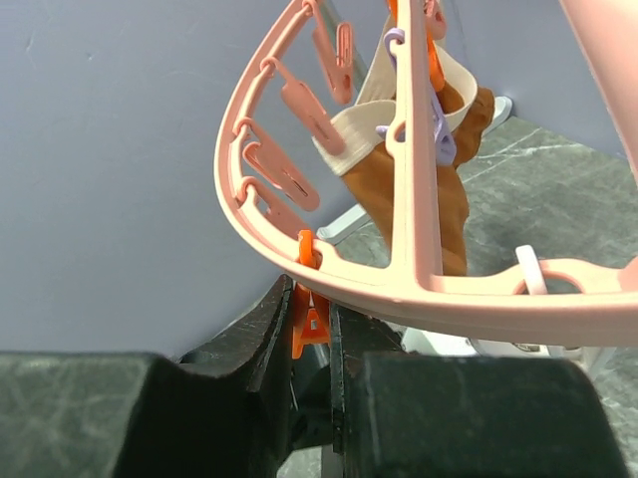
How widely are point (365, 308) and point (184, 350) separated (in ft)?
2.203

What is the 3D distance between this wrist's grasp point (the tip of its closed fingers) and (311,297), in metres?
0.015

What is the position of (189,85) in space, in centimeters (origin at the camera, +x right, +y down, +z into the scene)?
(-16.6, -18.4, 47.2)

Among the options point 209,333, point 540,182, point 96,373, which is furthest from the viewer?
point 209,333

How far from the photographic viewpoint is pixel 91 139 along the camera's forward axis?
0.456 m

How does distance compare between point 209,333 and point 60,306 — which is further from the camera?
point 209,333

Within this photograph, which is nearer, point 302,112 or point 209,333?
point 302,112

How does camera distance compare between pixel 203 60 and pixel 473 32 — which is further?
pixel 473 32

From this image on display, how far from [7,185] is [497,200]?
2.021 ft

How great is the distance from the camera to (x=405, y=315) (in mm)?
99

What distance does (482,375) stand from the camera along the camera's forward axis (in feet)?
0.107

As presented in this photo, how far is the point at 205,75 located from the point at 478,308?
479mm

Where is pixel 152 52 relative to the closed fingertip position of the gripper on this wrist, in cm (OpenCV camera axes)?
(-19.1, -22.7, 28.8)

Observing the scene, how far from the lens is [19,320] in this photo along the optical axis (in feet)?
1.750

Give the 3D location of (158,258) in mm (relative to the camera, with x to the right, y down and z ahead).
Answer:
(-249, 31, 576)

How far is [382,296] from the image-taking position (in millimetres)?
95

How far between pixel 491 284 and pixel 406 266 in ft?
0.064

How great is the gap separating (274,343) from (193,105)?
0.467 metres

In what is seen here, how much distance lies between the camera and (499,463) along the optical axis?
2.8 centimetres

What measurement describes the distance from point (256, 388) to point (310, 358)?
193mm

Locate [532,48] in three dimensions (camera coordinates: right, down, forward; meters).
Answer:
(0.270, -0.248, 0.508)

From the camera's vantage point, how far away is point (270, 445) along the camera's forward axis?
0.270ft

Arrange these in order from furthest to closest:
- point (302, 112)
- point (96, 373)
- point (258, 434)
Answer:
point (302, 112)
point (258, 434)
point (96, 373)

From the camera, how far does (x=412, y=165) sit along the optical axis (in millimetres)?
111

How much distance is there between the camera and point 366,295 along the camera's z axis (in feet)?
0.326

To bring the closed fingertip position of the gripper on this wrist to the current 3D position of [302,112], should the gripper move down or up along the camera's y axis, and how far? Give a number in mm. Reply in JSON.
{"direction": "up", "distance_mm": 101}

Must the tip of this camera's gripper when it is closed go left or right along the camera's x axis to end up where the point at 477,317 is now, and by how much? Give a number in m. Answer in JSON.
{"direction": "right", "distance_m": 0.039}
